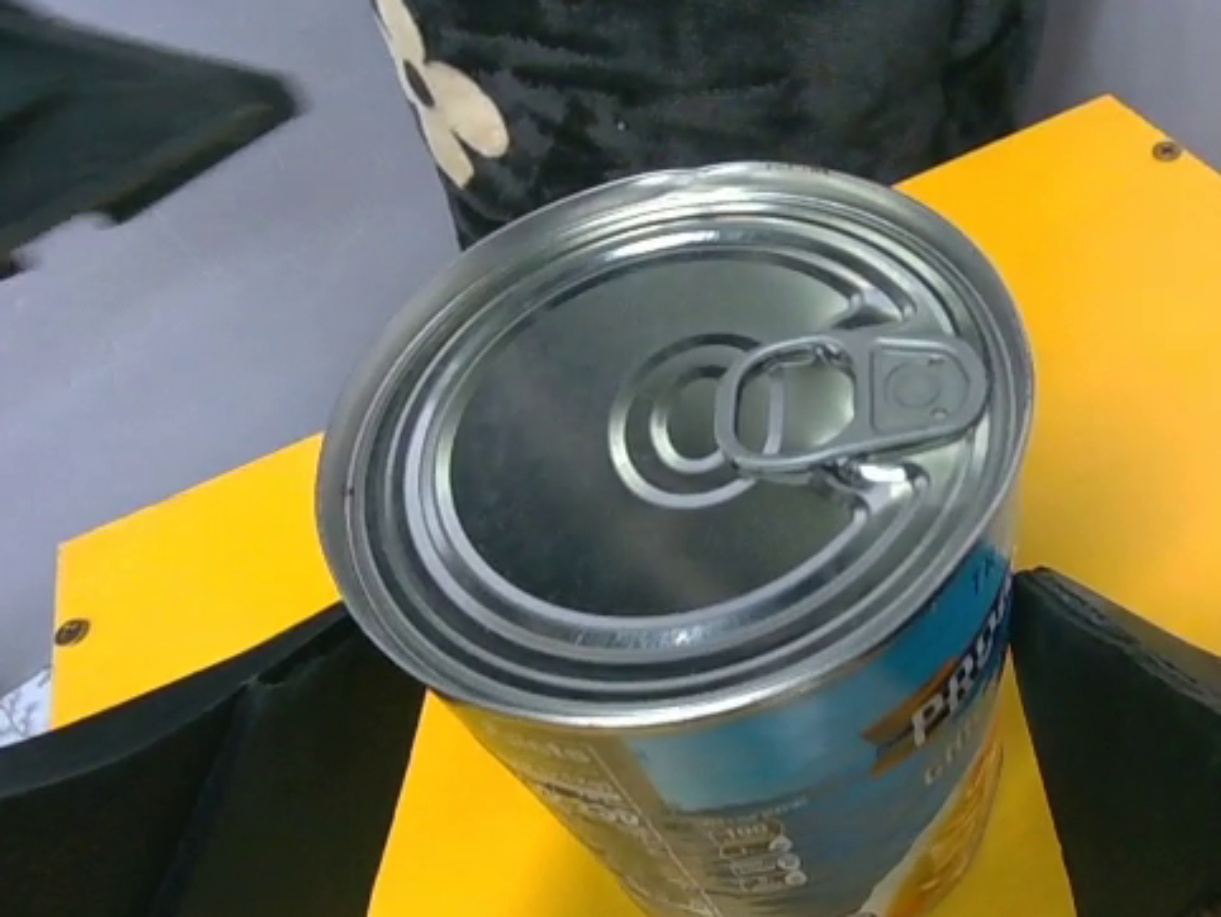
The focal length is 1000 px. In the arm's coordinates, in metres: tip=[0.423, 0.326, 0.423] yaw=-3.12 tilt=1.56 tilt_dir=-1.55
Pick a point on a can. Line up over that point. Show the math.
Can: pixel (672, 472)
Where the gripper would land: (723, 588)
Gap right in the image: about 0.003 m
Gap up in the image: about -0.012 m (measured parallel to the ground, though from here the point appears above the landing spot)
Image right, in the arm's axes = (cos(yaw), sin(yaw)) = (cos(-3.12), sin(-3.12)) = (-1.000, -0.022)
Image up, in the arm's axes = (-sin(yaw), cos(yaw)) = (0.022, -1.000)
Move = gap right * image right + gap up * image up = 0.003 * (-1.000, -0.022) + (-0.012) * (0.022, -1.000) = (-0.003, 0.012) m
Target = tip + move = (0.423, 0.326) + (-0.003, 0.012) = (0.420, 0.338) m
Length of the move = sqrt((-0.003)^2 + 0.012^2) = 0.012 m
Lined up to begin with (within 0.02 m)? 0.012 < 0.02, so yes
